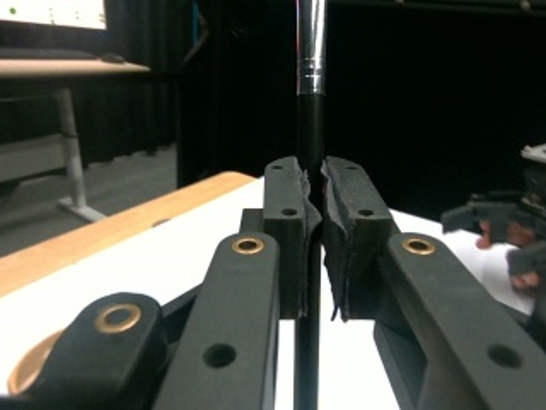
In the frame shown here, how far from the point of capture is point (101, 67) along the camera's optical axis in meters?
1.277

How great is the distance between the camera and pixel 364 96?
3.741 ft

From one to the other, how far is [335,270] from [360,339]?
0.286 m

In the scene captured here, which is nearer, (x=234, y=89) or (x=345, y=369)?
(x=345, y=369)

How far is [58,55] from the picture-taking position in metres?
1.382

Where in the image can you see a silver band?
(311, 62)

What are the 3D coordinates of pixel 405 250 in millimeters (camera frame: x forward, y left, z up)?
(75, -27, -9)

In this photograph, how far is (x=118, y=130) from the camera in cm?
239.7

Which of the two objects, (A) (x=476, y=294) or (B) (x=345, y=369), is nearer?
(A) (x=476, y=294)

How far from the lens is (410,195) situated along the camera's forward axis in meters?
1.130

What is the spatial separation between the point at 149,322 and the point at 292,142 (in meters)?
1.302

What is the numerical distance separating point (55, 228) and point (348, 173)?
74.92 inches

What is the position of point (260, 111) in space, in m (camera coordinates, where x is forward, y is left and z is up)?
(1.381, 0.046, 0.346)

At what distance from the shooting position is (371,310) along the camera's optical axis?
8.8 centimetres

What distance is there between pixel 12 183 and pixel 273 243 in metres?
2.339

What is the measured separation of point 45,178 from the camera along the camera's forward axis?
86.32 inches

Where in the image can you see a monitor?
(36, 12)

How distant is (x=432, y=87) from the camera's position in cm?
102.5

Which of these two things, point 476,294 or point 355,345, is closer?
point 476,294
